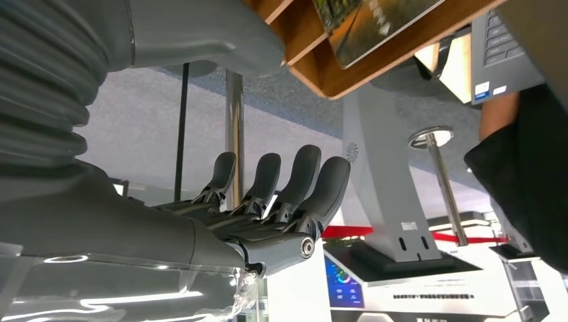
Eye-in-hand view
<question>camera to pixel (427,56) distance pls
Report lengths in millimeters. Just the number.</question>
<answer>368</answer>
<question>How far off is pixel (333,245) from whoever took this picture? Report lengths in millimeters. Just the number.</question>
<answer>1249</answer>
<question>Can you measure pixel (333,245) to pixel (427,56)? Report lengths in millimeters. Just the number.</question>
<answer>1007</answer>
